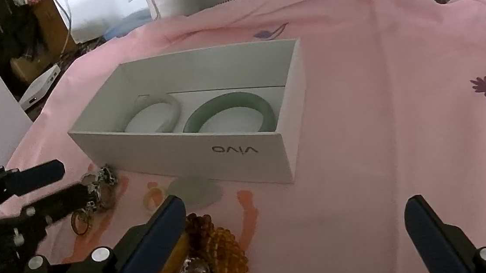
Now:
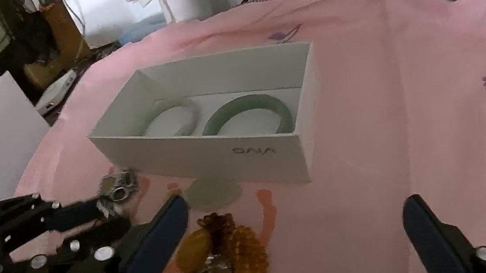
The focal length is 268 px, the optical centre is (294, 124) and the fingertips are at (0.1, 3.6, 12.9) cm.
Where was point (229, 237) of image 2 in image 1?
[207, 240]
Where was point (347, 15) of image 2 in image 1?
[335, 14]
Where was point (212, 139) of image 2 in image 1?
[193, 137]
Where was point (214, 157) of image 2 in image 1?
[194, 156]
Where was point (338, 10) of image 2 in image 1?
[326, 9]
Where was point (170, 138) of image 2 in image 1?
[150, 135]
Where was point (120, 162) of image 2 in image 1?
[99, 159]
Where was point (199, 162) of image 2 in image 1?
[179, 161]
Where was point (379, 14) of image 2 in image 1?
[367, 14]
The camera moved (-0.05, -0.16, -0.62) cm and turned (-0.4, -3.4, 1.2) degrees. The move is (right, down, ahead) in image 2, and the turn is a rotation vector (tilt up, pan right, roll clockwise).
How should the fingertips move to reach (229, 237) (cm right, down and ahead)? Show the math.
Match in image 1: (207, 240)
Lens distortion: too large to triangulate
Depth by eye: about 13.5 cm
Right of the camera: about -3.6 cm
Down from the camera: about 6.3 cm
Offset = (right, down, depth) - fingertips = (-3.6, 6.3, 13.5) - (0.1, 3.6, 12.9) = (-3.7, 2.7, 0.6) cm
Would closing now pinch that exact spot? no
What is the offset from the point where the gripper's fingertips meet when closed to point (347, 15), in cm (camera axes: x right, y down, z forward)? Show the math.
Match in image 1: (335, 14)
Lens distortion: small
Without the rotation = (335, 14) rotated by (0.4, 3.4, -1.2) degrees = (349, 10)
Shift in y = 10 - 15 = -5 px, too small to triangulate
Depth by eye: about 27.6 cm
Right of the camera: about 5.9 cm
Down from the camera: about -12.1 cm
Offset = (right, down, depth) - fingertips = (5.9, -12.1, 27.6) - (0.1, 3.6, 12.9) = (5.8, -15.7, 14.7) cm
Would closing now pinch that exact spot? no
